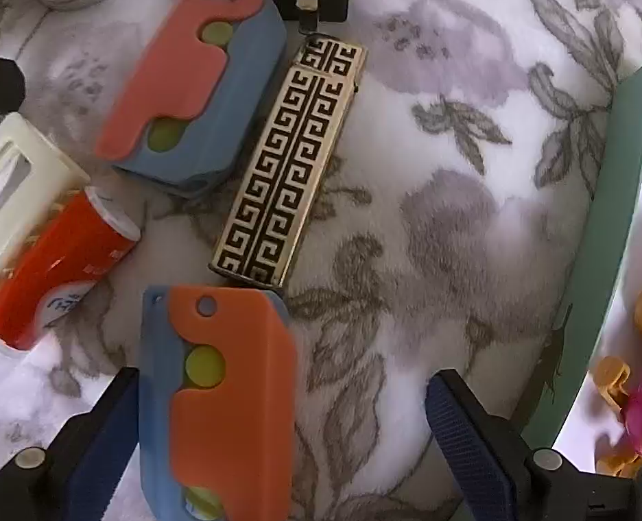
- estimated depth of the red tube at pixel 58,272: 9.7 centimetres
- estimated depth of the teal-rimmed white box at pixel 614,214: 10.8 centimetres
- estimated depth of the surface at 400,452: 11.6 centimetres
- estimated depth of the orange-and-blue toy cutter at pixel 219,413: 9.3 centimetres
